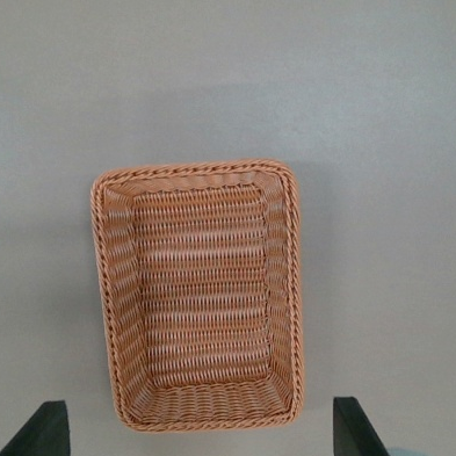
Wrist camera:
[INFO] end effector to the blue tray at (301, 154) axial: No blue tray in this image
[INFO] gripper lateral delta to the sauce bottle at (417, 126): Sauce bottle not found
